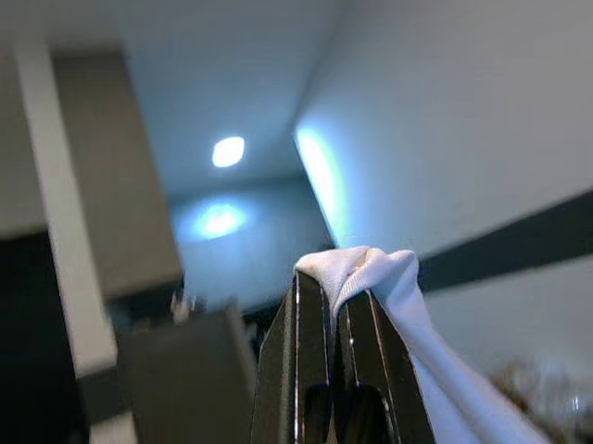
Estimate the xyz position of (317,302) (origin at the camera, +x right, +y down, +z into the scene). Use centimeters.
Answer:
(0.4, 1.8, 8.5)

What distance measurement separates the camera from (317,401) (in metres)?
0.067

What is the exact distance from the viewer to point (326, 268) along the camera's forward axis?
0.309 ft

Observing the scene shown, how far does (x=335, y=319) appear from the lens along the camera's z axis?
86mm

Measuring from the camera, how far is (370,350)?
0.247 ft

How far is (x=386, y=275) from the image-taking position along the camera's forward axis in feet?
0.312

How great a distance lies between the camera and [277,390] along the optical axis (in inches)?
2.73

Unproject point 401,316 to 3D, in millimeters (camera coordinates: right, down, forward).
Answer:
(26, 24, 94)

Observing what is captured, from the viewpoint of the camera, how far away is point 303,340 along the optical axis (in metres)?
0.076

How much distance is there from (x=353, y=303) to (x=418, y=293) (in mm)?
23

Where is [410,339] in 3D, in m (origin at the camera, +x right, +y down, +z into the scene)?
(0.028, 0.029, 0.093)

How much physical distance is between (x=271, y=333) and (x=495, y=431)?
0.179 feet

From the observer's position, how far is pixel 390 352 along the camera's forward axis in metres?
0.075

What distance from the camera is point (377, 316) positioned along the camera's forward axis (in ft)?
0.275
